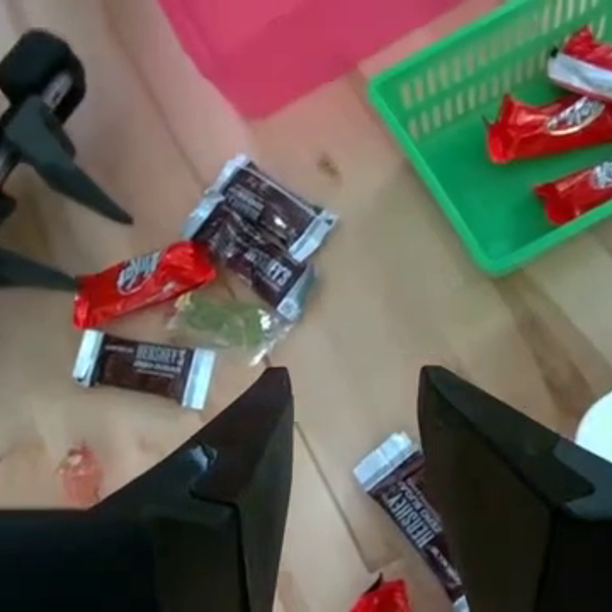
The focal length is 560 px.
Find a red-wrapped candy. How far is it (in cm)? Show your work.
Position in the image: (578, 121)
Edges: (573, 96), (573, 148)
Apparent span = 148 - 96 = 52 px
Real span ≈ 2.6 cm
Depth = focal length × real span / apparent span = 560 × 2.6 / 52 = 28.0 cm
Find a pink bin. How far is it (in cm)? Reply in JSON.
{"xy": [269, 48], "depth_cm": 29.1}
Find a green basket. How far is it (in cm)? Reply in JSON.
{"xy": [434, 94], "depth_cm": 27.9}
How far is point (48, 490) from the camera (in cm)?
29.9
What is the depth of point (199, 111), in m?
0.35
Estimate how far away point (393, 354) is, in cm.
27.8
